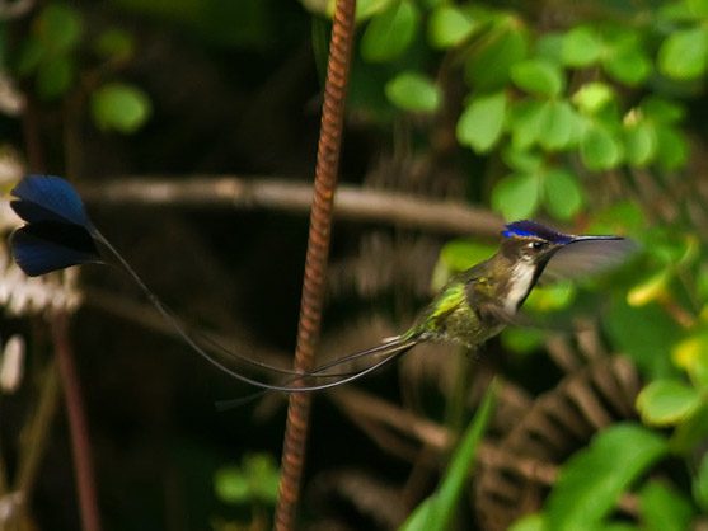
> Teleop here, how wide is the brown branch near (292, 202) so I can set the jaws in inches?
About 0.4 inches.
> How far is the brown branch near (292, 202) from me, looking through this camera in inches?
It's roughly 26.3 inches from the lens.
